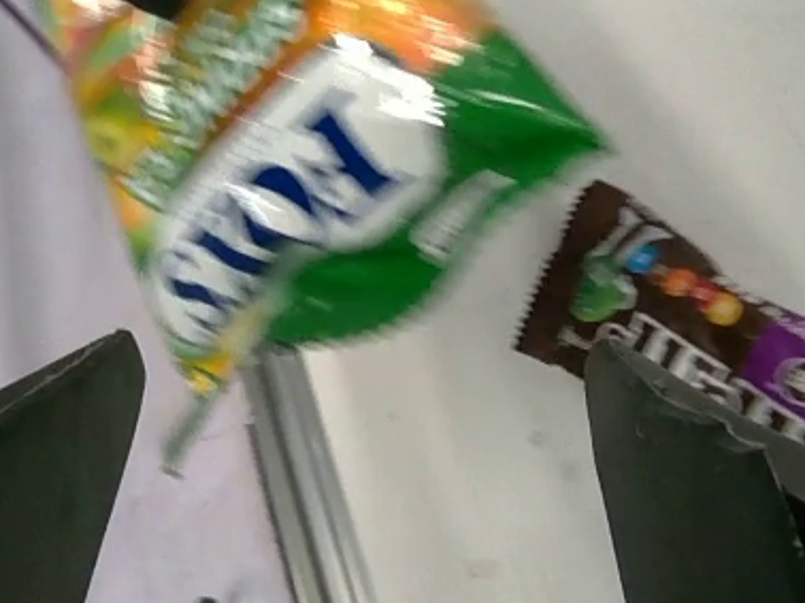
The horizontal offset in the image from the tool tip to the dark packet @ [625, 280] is 74 mm right.
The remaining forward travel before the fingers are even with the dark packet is 73 mm.
